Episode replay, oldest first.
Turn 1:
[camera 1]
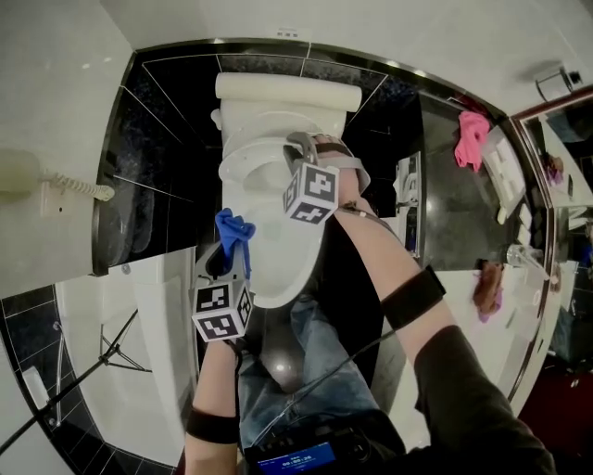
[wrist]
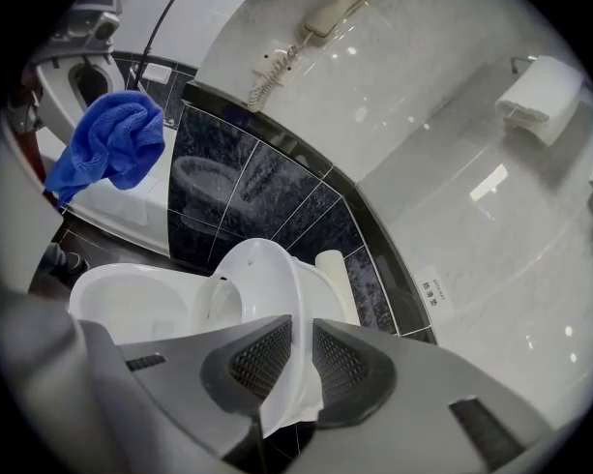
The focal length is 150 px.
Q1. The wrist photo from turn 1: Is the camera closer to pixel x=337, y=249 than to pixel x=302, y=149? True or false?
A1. False

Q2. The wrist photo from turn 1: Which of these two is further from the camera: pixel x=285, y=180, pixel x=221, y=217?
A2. Pixel x=221, y=217

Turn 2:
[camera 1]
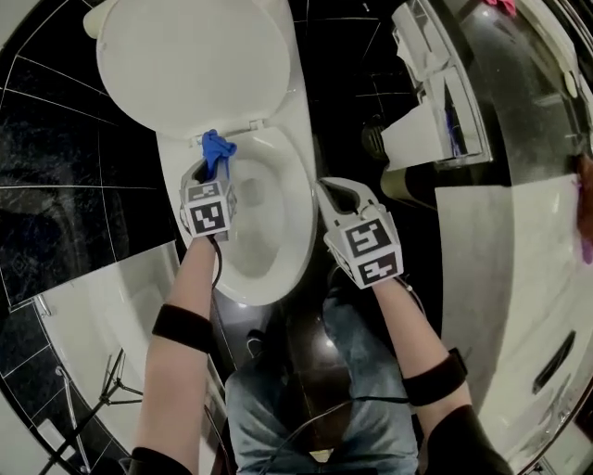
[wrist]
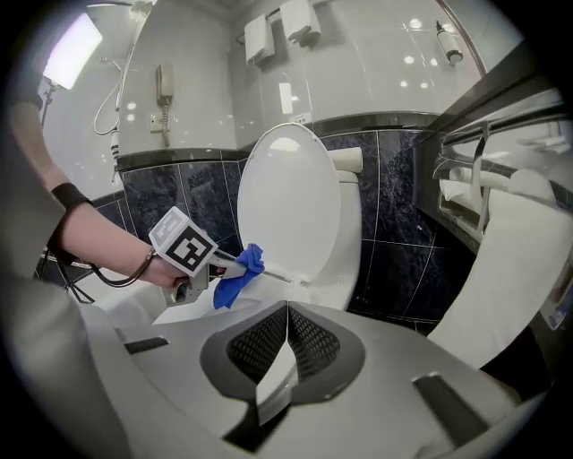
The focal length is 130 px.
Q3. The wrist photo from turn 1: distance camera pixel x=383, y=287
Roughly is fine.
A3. Approx. 28 cm

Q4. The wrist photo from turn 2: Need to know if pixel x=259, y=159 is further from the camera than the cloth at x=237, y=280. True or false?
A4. True

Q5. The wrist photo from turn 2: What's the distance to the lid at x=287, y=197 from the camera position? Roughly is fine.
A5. Approx. 35 cm

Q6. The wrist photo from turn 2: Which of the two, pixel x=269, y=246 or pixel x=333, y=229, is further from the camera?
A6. Pixel x=269, y=246

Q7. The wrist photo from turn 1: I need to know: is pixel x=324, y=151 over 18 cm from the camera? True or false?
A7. True

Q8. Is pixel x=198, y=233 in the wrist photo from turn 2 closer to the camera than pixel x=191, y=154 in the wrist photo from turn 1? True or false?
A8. True

